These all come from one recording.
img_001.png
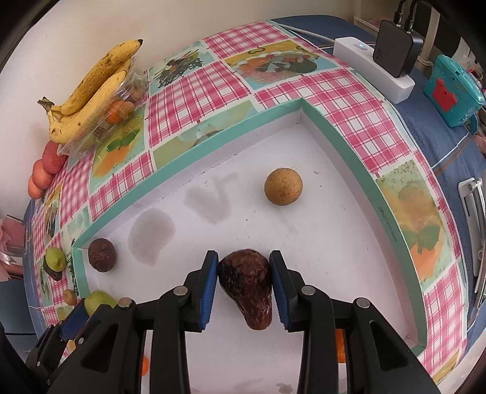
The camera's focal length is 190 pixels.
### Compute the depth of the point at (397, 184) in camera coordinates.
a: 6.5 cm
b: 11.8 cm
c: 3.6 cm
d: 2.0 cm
b

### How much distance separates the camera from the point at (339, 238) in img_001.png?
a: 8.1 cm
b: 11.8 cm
b

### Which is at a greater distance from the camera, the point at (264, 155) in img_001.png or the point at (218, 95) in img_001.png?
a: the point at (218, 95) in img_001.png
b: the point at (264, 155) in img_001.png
a

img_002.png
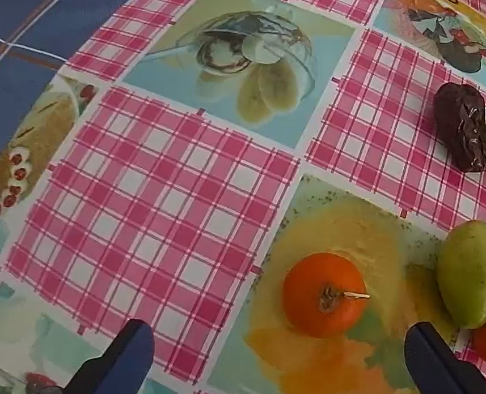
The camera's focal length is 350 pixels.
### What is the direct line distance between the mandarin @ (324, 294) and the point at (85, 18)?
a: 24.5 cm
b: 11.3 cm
a

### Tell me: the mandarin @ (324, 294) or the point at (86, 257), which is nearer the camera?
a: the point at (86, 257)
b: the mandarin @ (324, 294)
b

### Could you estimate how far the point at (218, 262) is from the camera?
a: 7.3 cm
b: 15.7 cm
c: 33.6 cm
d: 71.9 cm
b

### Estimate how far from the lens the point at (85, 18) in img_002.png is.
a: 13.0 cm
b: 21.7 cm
b

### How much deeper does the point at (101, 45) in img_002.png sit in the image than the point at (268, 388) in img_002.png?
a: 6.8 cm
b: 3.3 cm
a

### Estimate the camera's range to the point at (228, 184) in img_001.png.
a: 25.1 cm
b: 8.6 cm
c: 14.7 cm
c

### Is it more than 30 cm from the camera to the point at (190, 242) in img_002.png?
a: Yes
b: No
b

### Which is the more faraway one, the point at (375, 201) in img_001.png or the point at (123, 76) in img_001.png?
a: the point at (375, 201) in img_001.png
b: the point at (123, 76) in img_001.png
b

